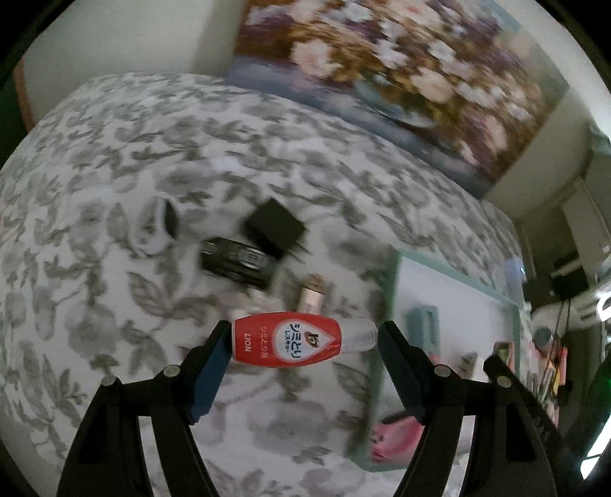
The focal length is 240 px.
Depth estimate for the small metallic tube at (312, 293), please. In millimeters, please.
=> 201mm
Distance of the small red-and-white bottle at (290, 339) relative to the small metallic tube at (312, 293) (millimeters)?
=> 103mm
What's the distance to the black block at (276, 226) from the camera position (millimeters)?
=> 209mm
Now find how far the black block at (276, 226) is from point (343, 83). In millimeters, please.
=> 301mm
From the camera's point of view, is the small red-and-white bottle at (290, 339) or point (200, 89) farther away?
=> point (200, 89)
